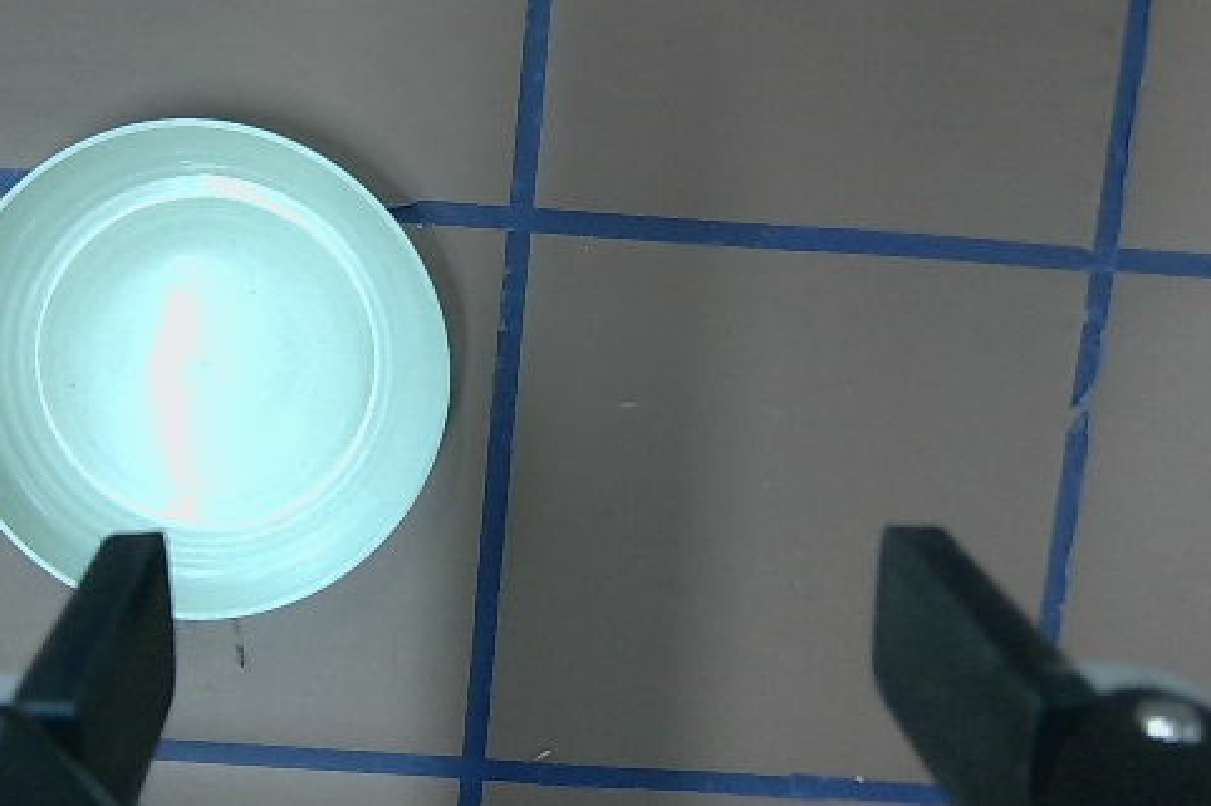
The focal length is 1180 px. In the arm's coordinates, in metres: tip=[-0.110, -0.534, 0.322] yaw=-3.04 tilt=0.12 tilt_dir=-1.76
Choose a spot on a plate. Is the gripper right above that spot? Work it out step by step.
Plate: at (192, 342)
Spot straight below the gripper: (458, 289)
Offset right in the image ≈ -0.108 m
Offset up in the image ≈ -0.019 m
Image right, in the arm's axes = (cos(yaw), sin(yaw)) = (cos(-3.04), sin(-3.04)) = (-0.995, -0.101)
Image up, in the arm's axes = (-sin(yaw), cos(yaw)) = (0.101, -0.995)
Move = offset right × image right + offset up × image up = -0.108 × (-0.995, -0.101) + (-0.019) × (0.101, -0.995) = (0.106, 0.030) m
Goal = tip + move = (-0.110, -0.534) + (0.106, 0.030) = (-0.004, -0.504) m
Length of the move = √(0.106² + 0.030²) = 0.110 m
Lined up (within 0.02 m)? 0.110 ≥ 0.02, so no
